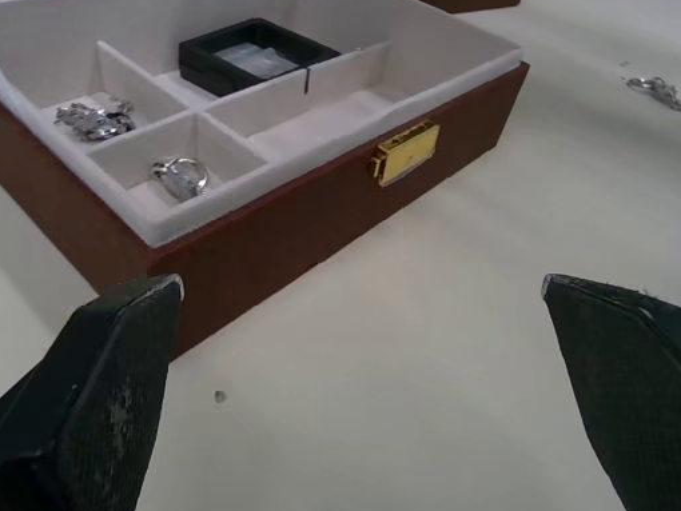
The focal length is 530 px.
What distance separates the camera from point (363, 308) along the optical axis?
20.5cm

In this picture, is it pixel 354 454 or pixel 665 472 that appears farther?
pixel 354 454

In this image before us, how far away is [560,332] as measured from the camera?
0.322 feet

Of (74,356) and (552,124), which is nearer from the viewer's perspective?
(74,356)

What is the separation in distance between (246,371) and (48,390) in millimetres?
119

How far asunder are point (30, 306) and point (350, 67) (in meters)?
0.21

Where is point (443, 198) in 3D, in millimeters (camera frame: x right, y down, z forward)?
(51, -29, 265)

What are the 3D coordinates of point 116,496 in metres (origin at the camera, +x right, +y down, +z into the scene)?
(-0.030, 0.032, 0.069)

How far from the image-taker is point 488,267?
0.23 metres

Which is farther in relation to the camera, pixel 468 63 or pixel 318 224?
pixel 468 63

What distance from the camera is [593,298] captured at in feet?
0.29

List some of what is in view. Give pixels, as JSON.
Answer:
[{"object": "small silver chain", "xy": [94, 122]}]

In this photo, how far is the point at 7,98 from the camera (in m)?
0.17

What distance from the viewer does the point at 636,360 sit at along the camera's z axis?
0.07 meters

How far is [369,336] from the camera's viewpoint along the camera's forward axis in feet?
0.64

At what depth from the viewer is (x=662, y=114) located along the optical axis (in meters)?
0.37

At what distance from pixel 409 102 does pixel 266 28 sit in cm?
16.2

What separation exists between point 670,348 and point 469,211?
0.20 metres
